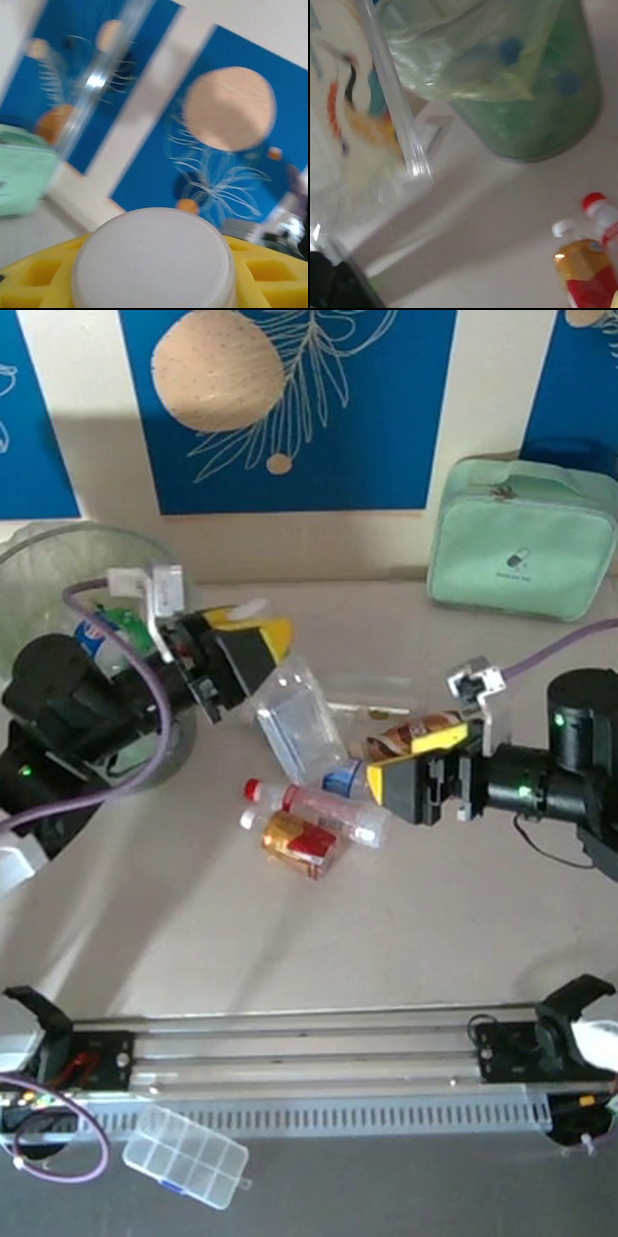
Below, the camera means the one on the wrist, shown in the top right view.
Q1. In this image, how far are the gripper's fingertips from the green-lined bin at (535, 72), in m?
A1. approximately 0.355 m

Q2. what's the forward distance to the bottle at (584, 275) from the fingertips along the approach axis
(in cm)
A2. approximately 20.5 cm

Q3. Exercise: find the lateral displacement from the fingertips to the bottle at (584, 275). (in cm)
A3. right 14.0 cm

